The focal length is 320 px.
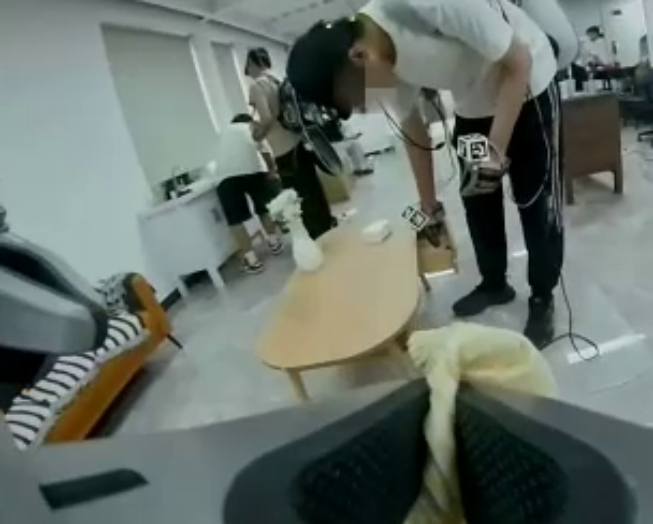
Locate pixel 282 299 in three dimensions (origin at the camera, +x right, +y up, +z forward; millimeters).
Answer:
(-155, -131, 1198)

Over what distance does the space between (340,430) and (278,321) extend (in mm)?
1013

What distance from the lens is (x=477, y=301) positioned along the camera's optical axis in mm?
1367

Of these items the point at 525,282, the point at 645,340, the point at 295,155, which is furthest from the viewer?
the point at 295,155

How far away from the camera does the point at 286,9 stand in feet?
13.717

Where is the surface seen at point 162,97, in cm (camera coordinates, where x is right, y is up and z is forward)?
(-176.7, 158.0, 315.9)

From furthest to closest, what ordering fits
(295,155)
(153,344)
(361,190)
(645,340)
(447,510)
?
1. (361,190)
2. (295,155)
3. (153,344)
4. (645,340)
5. (447,510)

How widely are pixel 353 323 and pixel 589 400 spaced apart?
0.779 metres

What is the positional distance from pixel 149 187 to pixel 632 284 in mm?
3602

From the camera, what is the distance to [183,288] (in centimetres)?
302.5

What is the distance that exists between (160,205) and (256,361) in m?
1.678

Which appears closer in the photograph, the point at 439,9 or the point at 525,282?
the point at 439,9

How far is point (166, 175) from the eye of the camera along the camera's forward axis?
125.12 inches

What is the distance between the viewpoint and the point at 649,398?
2.074 ft

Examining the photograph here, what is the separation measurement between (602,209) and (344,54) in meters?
1.894

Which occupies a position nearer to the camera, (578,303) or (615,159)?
(578,303)

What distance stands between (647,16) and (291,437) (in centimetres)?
553.0

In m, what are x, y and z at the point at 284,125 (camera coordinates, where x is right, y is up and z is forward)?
(-0.357, 1.020, 2.444)

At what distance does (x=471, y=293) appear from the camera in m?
1.404

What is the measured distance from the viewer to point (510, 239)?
177.1 centimetres

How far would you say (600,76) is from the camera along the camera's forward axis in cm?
301.7

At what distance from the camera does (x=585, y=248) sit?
134.0 centimetres

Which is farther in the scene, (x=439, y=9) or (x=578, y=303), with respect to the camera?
(x=578, y=303)
